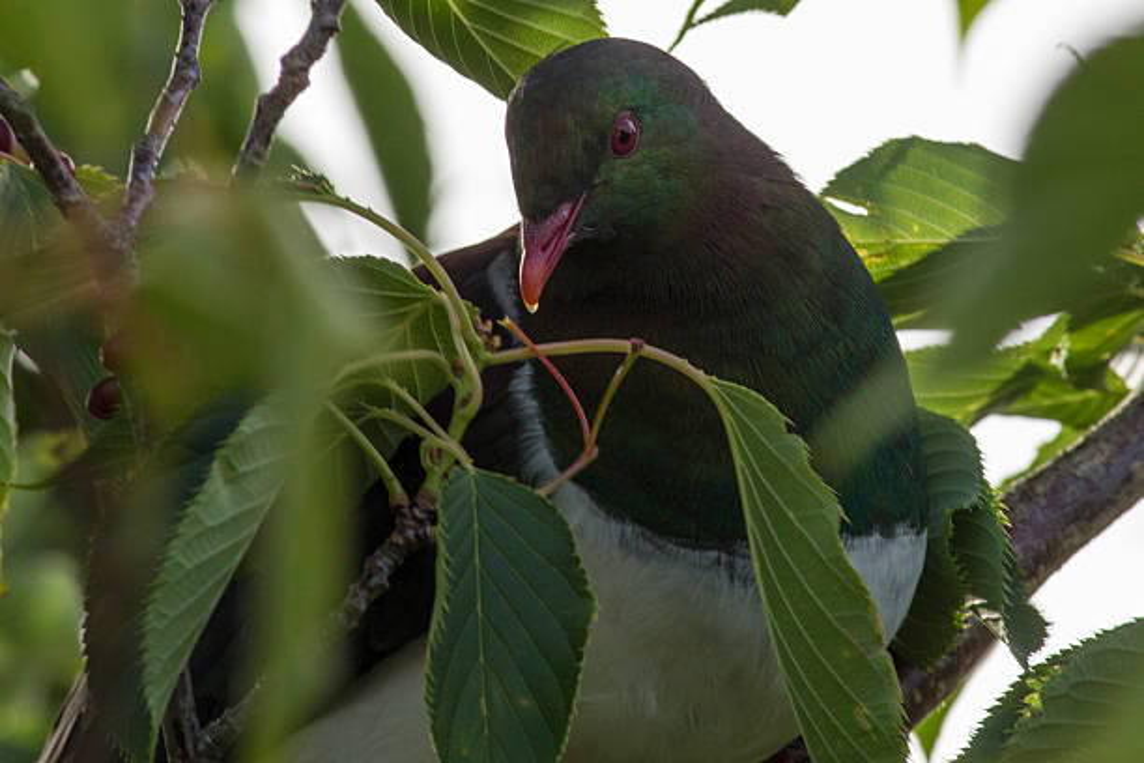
Operator: What depth does the camera see the green leaf located at column 208, row 554 at, in millimeters? No need to be exact. Write numbers in words.
Robot: Five hundred fifteen millimetres.
